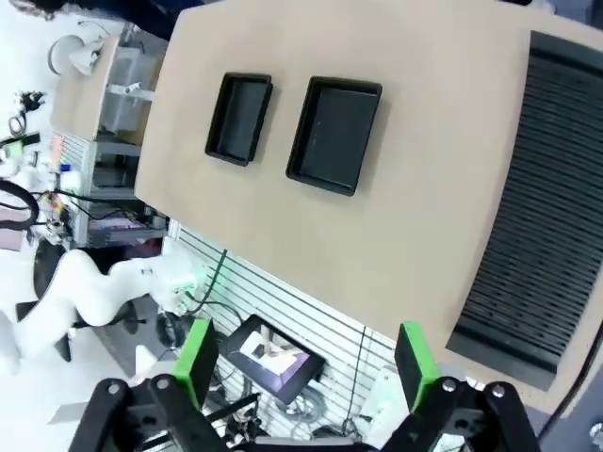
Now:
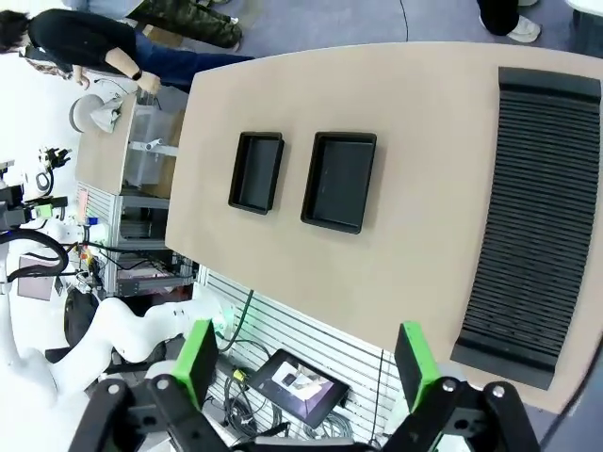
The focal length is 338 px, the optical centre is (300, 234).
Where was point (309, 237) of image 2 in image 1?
[294, 196]
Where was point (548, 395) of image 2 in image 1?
[547, 396]
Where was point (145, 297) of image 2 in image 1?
[117, 248]
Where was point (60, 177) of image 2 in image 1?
[34, 122]
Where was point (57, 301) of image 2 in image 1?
[27, 252]
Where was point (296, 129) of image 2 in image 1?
[288, 73]
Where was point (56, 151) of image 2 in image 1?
[31, 94]
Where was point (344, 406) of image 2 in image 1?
[319, 380]
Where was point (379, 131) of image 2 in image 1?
[385, 81]
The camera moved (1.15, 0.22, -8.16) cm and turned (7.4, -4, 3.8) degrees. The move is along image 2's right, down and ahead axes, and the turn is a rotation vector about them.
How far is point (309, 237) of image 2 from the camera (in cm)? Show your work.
Same point in image 1: (294, 196)
Lens distortion: small
With the camera's turn undone = (294, 196) rotated by (-7.4, 4, -3.8) degrees = (317, 239)
Disparity in x = 317 - 309 = 8 px, too small to triangulate
Depth by eye ≈ 71.8 cm
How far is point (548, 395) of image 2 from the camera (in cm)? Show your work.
Same point in image 1: (547, 396)
Lens distortion: too large to triangulate
Depth by eye ≈ 40.4 cm
